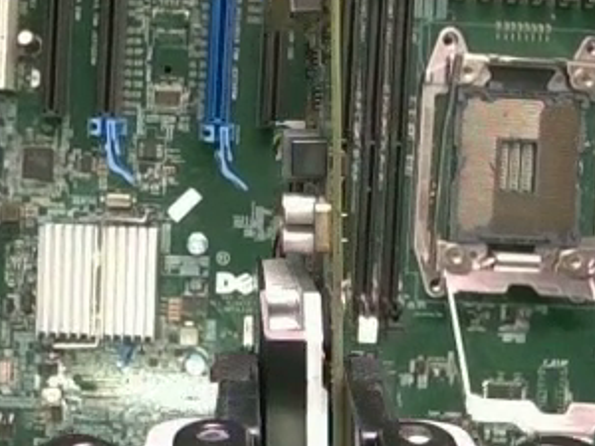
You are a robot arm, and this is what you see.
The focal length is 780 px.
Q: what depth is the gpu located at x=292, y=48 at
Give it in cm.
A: Approximately 29cm
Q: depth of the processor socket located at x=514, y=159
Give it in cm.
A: Approximately 30cm
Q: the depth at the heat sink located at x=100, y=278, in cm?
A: Approximately 29cm
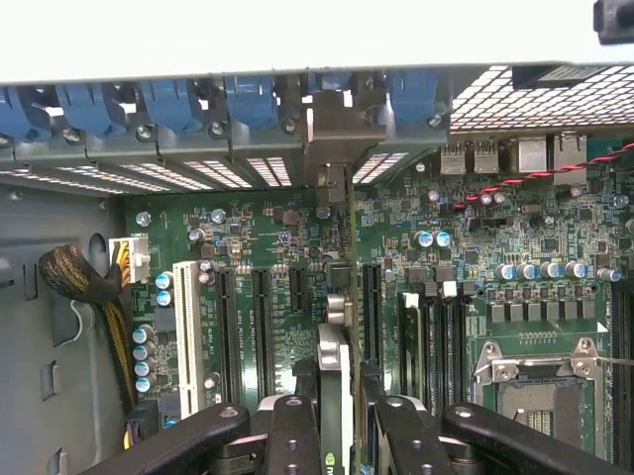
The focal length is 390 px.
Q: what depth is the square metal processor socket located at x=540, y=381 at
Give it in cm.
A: Approximately 22cm
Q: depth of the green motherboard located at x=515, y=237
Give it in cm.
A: Approximately 22cm
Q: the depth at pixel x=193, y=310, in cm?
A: Approximately 21cm
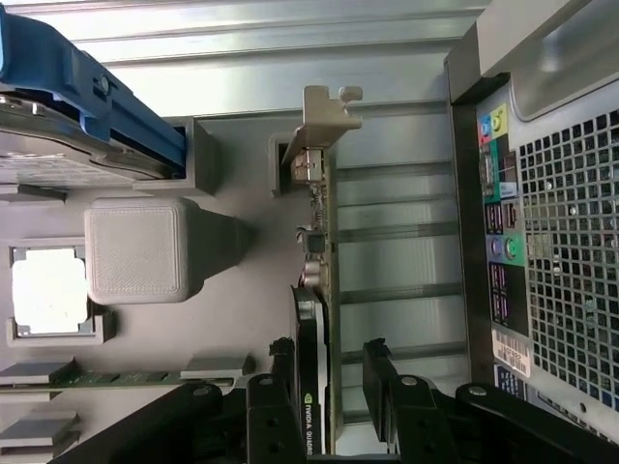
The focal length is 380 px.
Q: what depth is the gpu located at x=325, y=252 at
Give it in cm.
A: Approximately 17cm
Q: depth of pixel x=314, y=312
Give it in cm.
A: Approximately 17cm
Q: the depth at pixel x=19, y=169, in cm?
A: Approximately 16cm
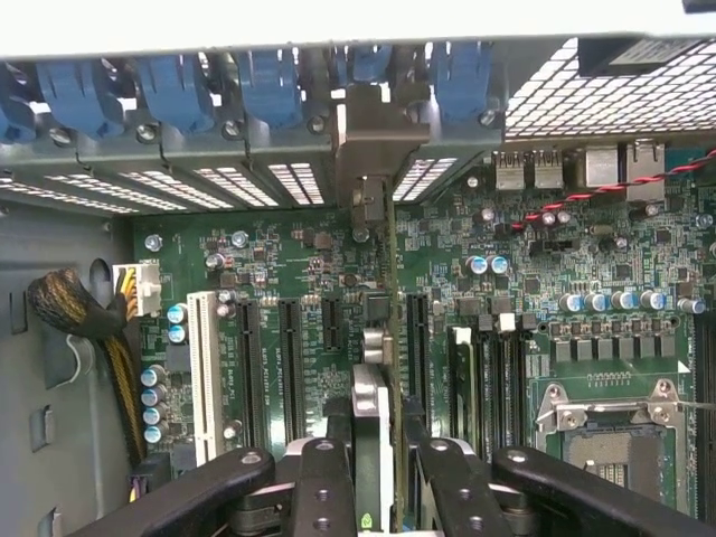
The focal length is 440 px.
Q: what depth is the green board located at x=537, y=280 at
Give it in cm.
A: Approximately 22cm
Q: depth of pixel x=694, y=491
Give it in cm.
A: Approximately 22cm
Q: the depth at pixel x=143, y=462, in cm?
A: Approximately 21cm
